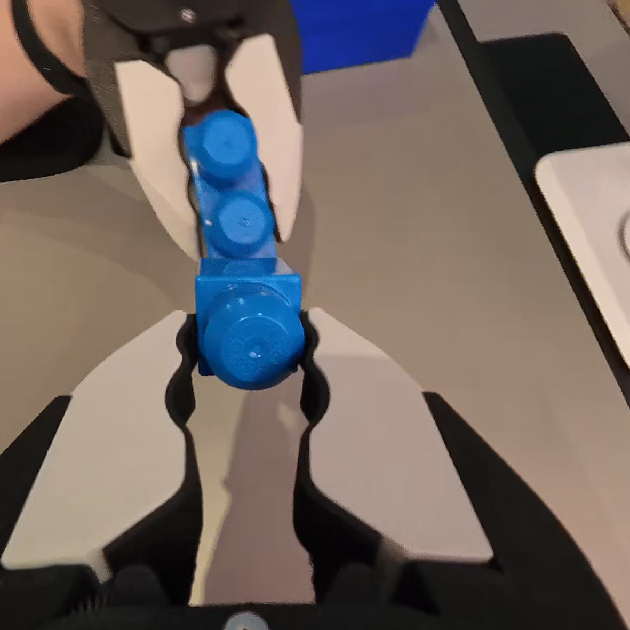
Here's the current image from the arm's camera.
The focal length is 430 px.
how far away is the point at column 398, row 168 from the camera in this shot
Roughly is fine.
43 centimeters
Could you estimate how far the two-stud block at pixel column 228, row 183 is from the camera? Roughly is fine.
18 centimeters
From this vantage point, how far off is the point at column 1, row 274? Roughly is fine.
34 centimeters
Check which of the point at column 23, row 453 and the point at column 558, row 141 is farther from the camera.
The point at column 558, row 141
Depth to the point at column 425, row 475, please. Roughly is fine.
8 centimeters
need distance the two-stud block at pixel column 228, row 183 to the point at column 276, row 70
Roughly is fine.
7 centimeters
